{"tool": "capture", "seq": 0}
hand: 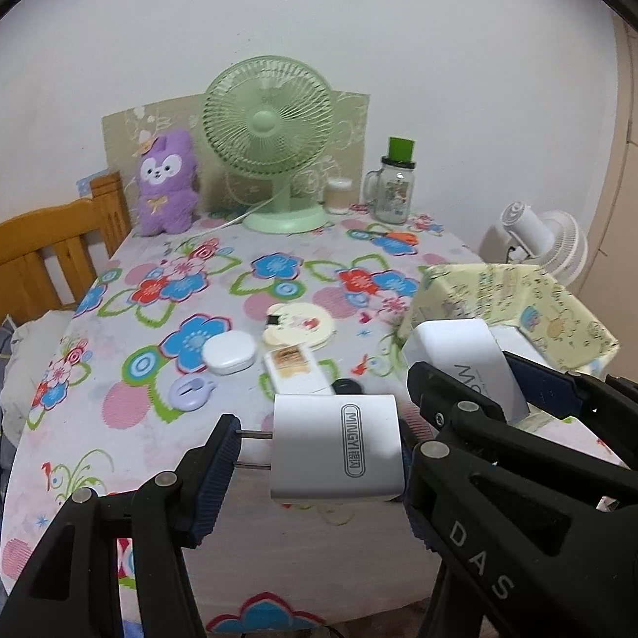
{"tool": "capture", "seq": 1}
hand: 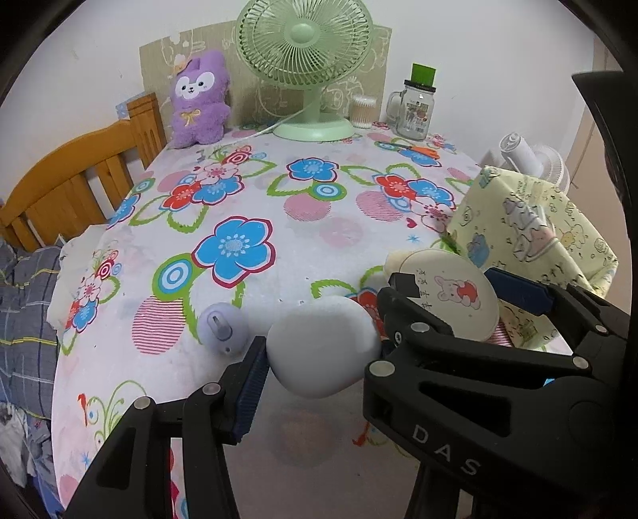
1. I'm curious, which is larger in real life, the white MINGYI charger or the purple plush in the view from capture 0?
purple plush
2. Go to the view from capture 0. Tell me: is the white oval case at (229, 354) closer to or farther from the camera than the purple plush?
closer
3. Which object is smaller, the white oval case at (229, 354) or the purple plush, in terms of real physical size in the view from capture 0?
white oval case
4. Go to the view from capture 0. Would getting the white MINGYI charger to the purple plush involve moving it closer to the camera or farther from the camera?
farther
